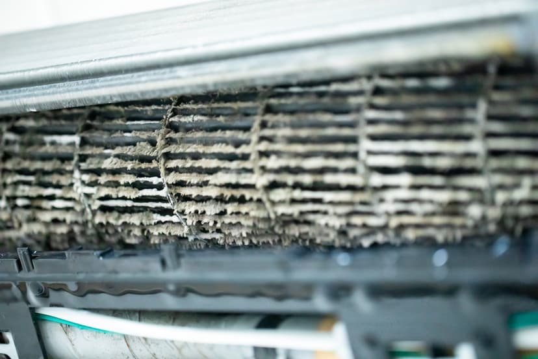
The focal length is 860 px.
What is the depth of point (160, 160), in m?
0.44
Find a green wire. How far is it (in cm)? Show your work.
Location: (69, 323)
Endpoints: (34, 315), (122, 334)
Span in pixels = √((122 − 34)² + (334 − 315)²) = 90 px
Actual span ≈ 5.1 cm
Depth = focal length × actual span ÷ span in pixels = 860 × 5.1 ÷ 90 = 48.7 cm
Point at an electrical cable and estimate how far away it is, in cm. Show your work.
Location: (193, 333)
Endpoints: (38, 317), (336, 346)
Span in pixels = √((336 − 38)² + (346 − 317)²) = 299 px
Actual span ≈ 15.2 cm
Depth = focal length × actual span ÷ span in pixels = 860 × 15.2 ÷ 299 = 43.7 cm
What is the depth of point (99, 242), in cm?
48.1
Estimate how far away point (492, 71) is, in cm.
37.7
